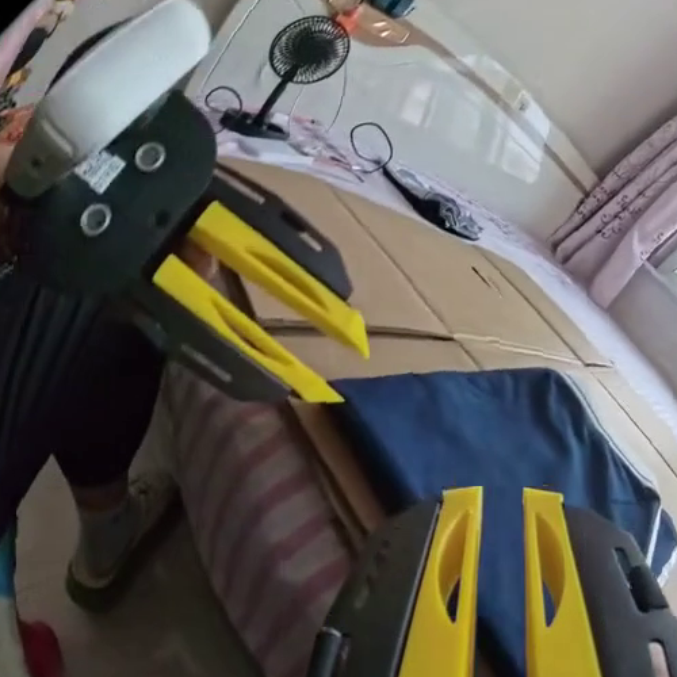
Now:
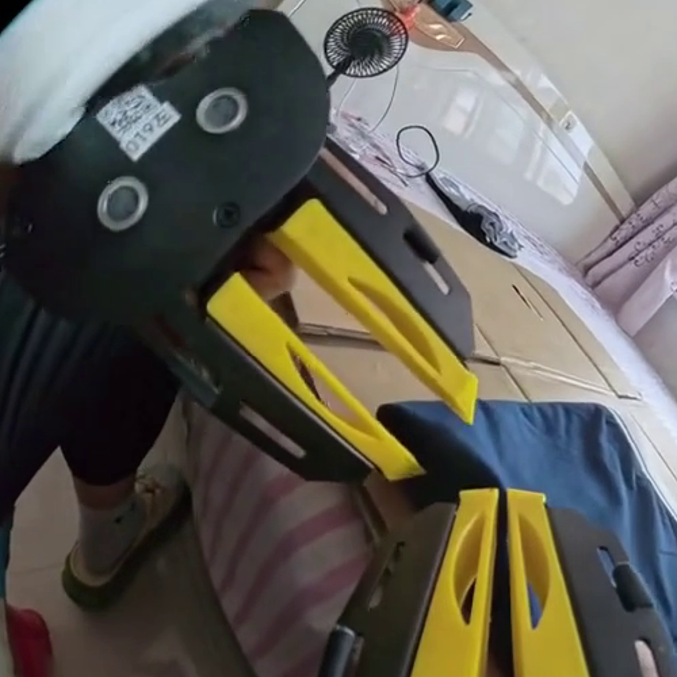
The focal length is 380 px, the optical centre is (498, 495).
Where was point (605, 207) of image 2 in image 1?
[569, 183]
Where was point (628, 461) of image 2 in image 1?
[579, 417]
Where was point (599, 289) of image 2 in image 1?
[569, 264]
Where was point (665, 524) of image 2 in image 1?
[620, 475]
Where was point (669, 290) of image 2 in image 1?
[639, 260]
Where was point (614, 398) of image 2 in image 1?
[577, 366]
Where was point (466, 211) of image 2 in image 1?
[423, 200]
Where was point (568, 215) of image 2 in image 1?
[532, 194]
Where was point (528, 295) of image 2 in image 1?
[489, 275]
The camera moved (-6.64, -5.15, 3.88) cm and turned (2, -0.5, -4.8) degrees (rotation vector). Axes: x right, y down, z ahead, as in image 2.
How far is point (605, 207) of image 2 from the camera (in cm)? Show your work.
In image 1: (569, 183)
Lens distortion: too large to triangulate
Depth by eye ~ 239.4 cm
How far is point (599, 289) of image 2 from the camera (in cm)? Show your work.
In image 1: (569, 264)
Lens distortion: too large to triangulate
Depth by eye ~ 283.1 cm
